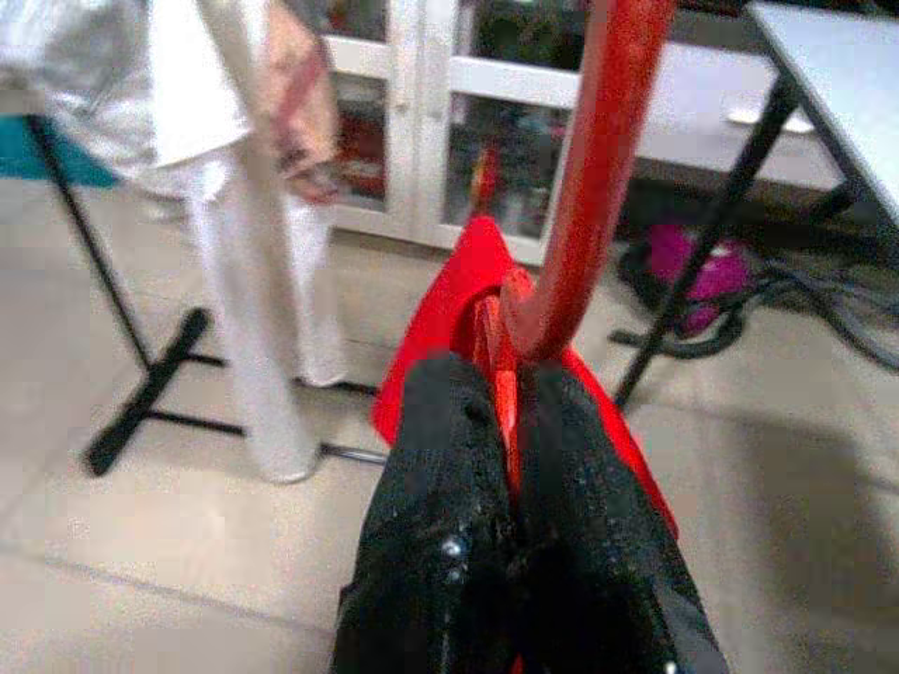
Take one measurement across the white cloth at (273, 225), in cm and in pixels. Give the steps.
True size: about 13.9 cm
Edge pixels: (200, 248), (329, 208)
Size in the image = sqrt((329 - 200)^2 + (248 - 208)^2) = 135 px
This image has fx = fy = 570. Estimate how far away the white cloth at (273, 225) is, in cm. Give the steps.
Depth = focal length * true size / size in the image = 570 * 13.9 / 135 = 58.7 cm
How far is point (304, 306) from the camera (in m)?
0.680
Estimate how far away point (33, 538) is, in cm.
85.0
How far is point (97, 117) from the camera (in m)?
0.531
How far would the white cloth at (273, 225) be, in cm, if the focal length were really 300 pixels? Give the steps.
Depth = focal length * true size / size in the image = 300 * 13.9 / 135 = 30.9 cm
